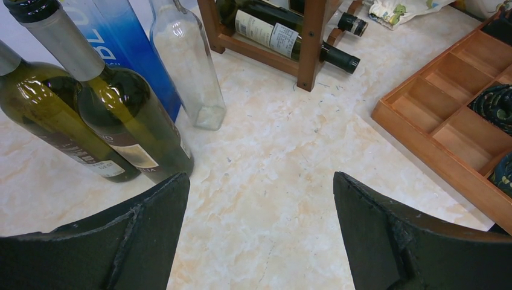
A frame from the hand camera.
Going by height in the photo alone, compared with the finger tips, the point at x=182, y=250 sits lower.
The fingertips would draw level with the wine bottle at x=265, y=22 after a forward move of 39.2 centimeters.
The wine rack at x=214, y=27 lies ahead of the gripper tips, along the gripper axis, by 40.2 centimeters.
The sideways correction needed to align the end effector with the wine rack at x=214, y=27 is 8.8 centimeters to the left.
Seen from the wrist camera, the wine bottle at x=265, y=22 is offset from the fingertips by 1.0 centimeters to the right.
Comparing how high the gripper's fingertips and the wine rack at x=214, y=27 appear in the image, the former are lower.
